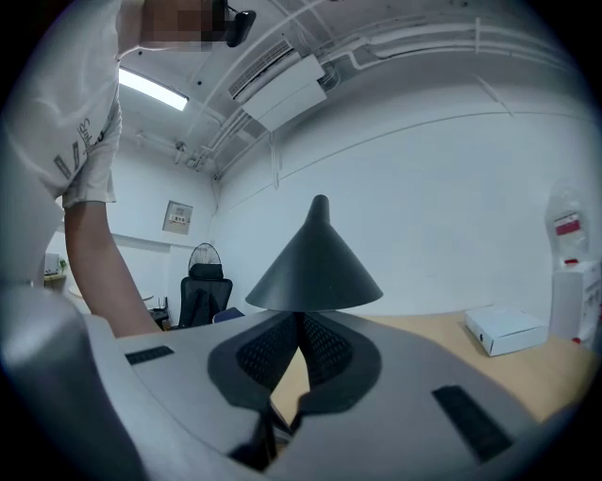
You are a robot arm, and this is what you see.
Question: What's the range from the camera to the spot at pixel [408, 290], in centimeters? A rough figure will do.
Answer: about 75 centimeters

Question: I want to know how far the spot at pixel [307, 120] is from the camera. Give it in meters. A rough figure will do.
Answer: about 1.55 meters

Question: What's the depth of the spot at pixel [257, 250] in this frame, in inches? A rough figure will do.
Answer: about 64 inches

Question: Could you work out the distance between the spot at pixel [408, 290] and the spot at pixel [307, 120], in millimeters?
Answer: about 2168 millimeters

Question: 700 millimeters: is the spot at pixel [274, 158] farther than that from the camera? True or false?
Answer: true

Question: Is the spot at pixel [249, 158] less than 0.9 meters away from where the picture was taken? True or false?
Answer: false

